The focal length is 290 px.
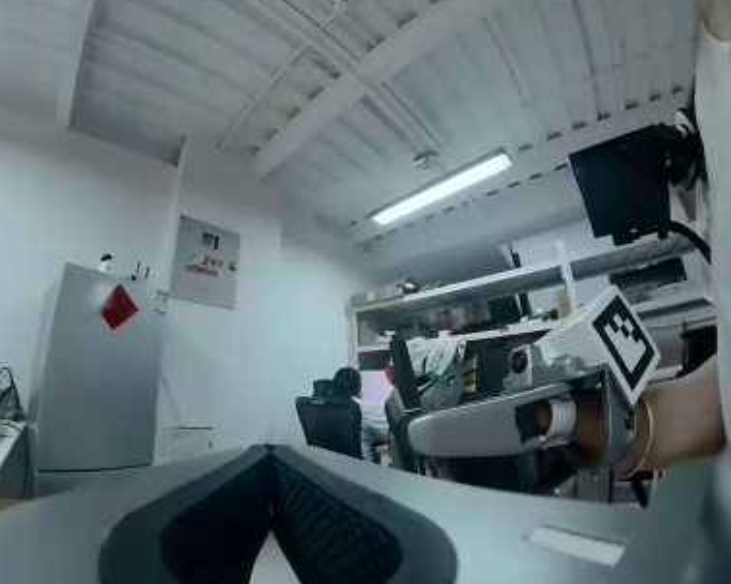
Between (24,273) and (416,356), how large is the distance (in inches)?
84.17

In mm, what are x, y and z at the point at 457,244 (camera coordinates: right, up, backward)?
(1067, 542, -3485)

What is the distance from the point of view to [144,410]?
967mm

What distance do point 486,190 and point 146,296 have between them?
3323mm

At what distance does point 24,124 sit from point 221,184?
5.125 feet

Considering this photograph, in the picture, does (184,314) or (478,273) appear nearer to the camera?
(184,314)

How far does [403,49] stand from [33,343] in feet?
8.886

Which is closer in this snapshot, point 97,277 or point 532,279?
point 97,277

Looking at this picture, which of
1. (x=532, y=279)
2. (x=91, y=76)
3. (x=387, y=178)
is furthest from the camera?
(x=387, y=178)

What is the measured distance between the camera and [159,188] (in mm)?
1764

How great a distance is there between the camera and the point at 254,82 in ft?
5.362

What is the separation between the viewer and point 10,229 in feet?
2.868

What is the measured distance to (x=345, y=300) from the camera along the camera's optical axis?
3.313 metres

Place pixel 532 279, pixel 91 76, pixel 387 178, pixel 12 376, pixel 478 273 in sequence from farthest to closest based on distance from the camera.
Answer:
pixel 478 273, pixel 387 178, pixel 532 279, pixel 91 76, pixel 12 376

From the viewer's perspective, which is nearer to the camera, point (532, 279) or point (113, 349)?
point (113, 349)

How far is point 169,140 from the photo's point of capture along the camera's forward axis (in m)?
1.866

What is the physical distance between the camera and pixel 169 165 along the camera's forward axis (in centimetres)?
187.0

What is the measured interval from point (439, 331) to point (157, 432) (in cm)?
243.6

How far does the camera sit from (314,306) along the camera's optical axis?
9.329 feet

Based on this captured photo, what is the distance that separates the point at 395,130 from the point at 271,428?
249.9 cm

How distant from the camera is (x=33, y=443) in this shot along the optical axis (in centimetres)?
56.0

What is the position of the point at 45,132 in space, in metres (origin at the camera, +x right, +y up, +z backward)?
(-2.049, 1.190, -1.075)

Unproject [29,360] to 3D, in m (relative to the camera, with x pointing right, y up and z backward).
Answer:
(-1.788, -0.372, -0.883)
